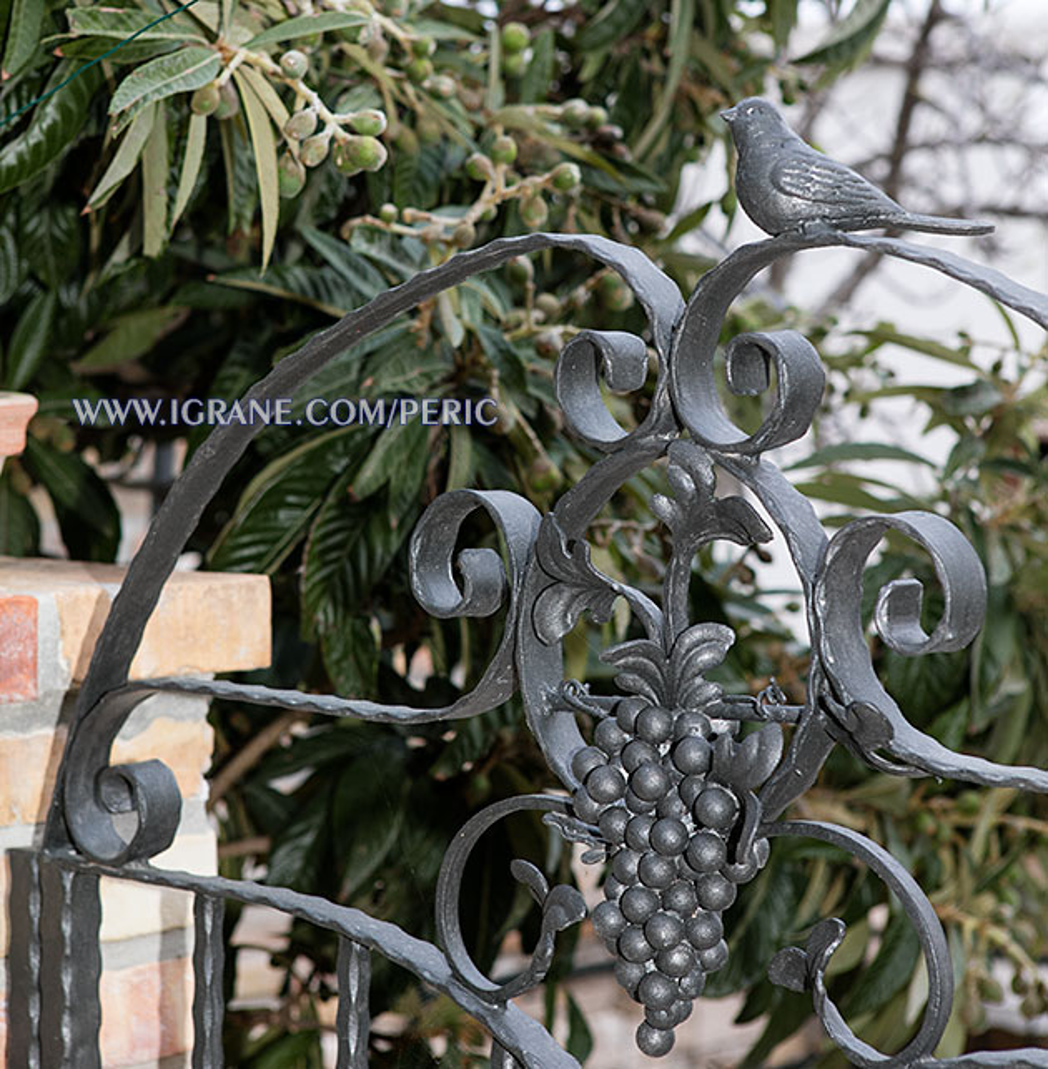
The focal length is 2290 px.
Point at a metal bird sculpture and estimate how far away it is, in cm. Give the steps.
Location: (814, 183)
Opposite edges: (721, 113), (983, 233)
Size in pixels = √((983 - 721)² + (233 - 113)²) = 288 px
Actual size ≈ 12.2 cm
Depth = focal length × actual size / size in pixels = 2290 × 12.2 / 288 = 97.0 cm
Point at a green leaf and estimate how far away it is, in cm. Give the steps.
Location: (262, 162)
Opposite edges: (238, 72), (265, 268)
Size in pixels = √((265 - 238)² + (268 - 72)²) = 198 px
Actual size ≈ 12.7 cm
Depth = focal length × actual size / size in pixels = 2290 × 12.7 / 198 = 146.9 cm
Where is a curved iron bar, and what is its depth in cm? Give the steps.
Location: (526, 873)
Opposite edges: (494, 1001), (511, 798)
Size in pixels = √((511 - 494)² + (1001 - 798)²) = 204 px
Actual size ≈ 9.4 cm
Depth = focal length × actual size / size in pixels = 2290 × 9.4 / 204 = 105.5 cm
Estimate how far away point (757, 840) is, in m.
0.983
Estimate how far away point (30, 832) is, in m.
1.302
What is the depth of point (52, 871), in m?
1.252
